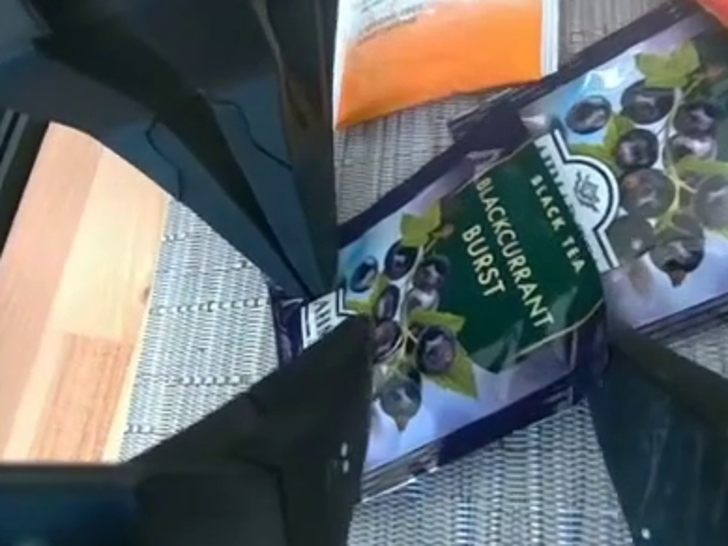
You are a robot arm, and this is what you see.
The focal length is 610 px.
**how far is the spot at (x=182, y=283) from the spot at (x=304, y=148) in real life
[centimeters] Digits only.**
7.3

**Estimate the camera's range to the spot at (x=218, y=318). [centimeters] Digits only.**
16.8

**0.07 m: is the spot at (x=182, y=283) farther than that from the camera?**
Yep

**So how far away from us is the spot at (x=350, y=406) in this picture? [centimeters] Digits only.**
8.5

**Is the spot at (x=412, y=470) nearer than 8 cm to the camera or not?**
Nope

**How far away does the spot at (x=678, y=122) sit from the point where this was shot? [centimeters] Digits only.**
11.2

